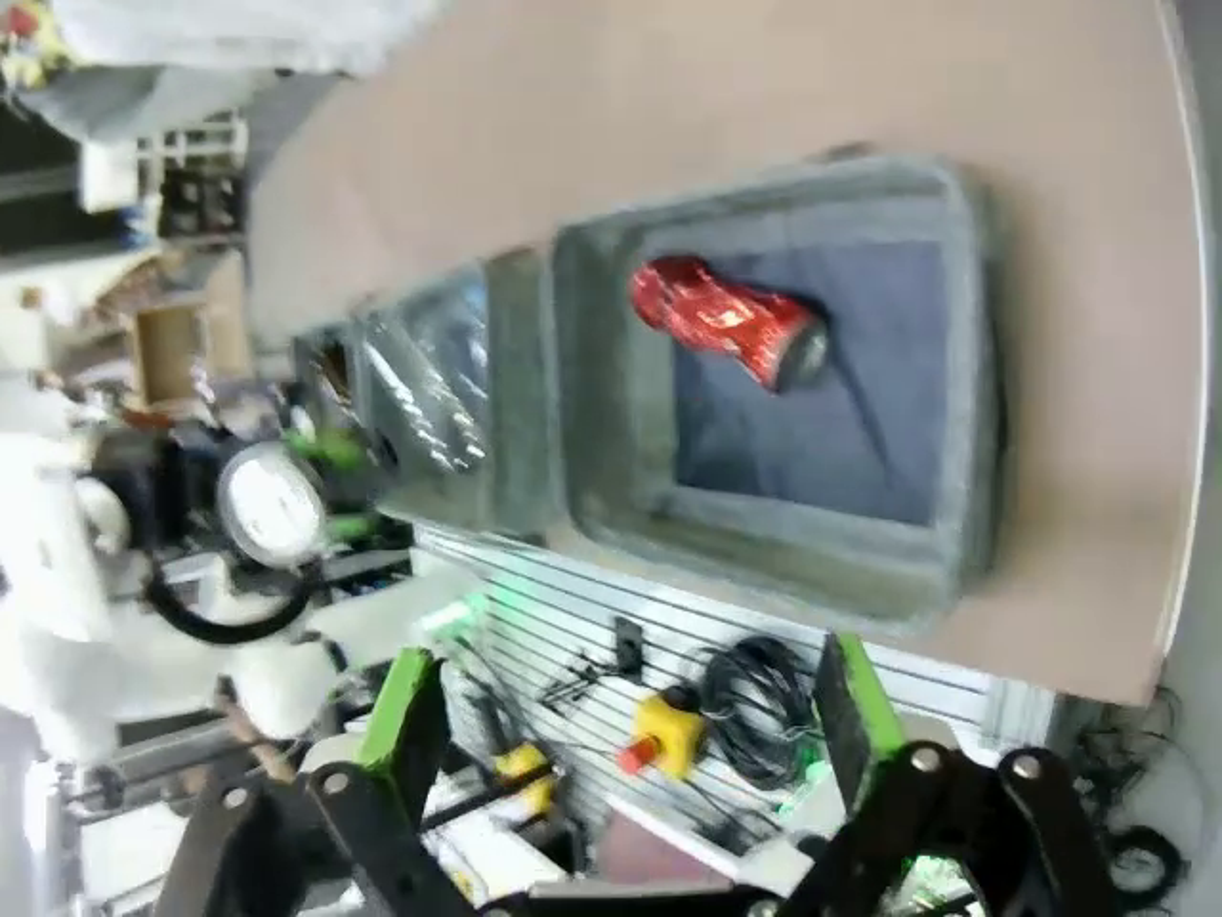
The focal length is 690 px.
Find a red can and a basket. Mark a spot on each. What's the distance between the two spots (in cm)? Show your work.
Red can: at (726, 321), depth ≈ 39.9 cm
Basket: at (841, 430), depth ≈ 40.0 cm
Gap in the image plane ≈ 9.4 cm
Depth gap = 40.0 - 39.9 = 0.1 cm
Distance = sqrt(gap in the image plane^2 + depth gap^2) = sqrt(9.4^2 + 0.1^2) = 9.4 cm
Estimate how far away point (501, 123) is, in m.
0.595
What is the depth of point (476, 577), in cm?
106.8
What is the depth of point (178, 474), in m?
0.339
